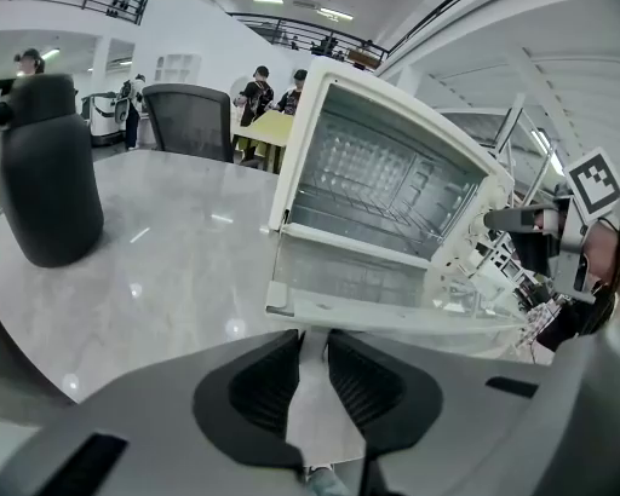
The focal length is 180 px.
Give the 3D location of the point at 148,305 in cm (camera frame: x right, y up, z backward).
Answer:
(-16.6, -6.0, -14.8)

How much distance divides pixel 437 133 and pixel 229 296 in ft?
1.14

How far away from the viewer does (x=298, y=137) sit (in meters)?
0.21

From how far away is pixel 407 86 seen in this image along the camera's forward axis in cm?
191.4

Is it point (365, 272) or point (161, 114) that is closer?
point (365, 272)

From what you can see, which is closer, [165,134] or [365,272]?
[365,272]

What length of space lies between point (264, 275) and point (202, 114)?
74.2 cm

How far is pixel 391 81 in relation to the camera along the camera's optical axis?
2532 millimetres

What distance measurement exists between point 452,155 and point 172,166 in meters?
0.68

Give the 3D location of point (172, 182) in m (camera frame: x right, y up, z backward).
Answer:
(-0.329, 0.156, -0.363)

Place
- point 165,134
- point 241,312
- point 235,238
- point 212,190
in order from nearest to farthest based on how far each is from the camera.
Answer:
point 241,312
point 235,238
point 212,190
point 165,134

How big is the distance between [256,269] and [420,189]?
1.445 ft

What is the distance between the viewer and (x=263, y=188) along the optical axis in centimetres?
48.0

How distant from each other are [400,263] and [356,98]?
292mm

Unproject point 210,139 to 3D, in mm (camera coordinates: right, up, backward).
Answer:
(-435, 470, -667)

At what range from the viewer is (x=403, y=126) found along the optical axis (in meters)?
0.23

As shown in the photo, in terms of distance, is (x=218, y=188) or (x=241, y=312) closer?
(x=241, y=312)

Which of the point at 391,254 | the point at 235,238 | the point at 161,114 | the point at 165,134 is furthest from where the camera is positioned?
the point at 165,134

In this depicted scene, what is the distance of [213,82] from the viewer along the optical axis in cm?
249.6

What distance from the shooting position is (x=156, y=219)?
0.25 metres

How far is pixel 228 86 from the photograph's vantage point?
2595mm

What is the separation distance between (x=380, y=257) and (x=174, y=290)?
32.0cm

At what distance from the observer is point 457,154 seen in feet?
0.77
